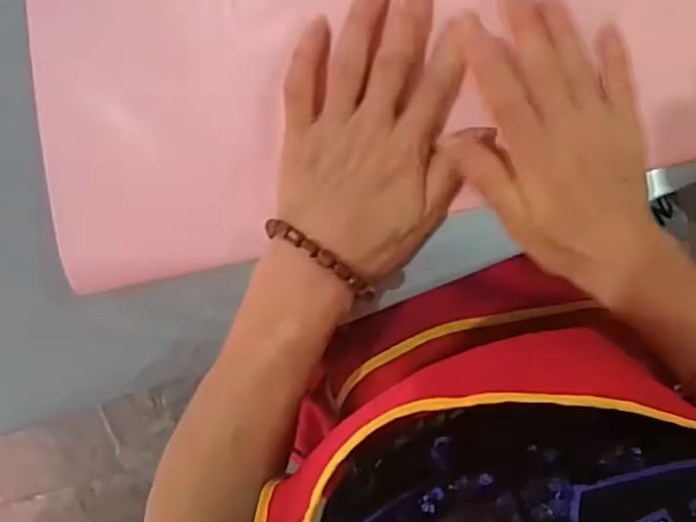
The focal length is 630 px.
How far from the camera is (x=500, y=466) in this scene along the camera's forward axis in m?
0.223

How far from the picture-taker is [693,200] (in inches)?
32.03

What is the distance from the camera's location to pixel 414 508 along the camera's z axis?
0.715ft

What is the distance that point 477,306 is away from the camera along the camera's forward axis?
0.377 metres

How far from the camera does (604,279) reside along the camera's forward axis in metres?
0.290

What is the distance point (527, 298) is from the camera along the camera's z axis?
365 millimetres

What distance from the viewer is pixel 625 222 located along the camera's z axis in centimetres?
28.6
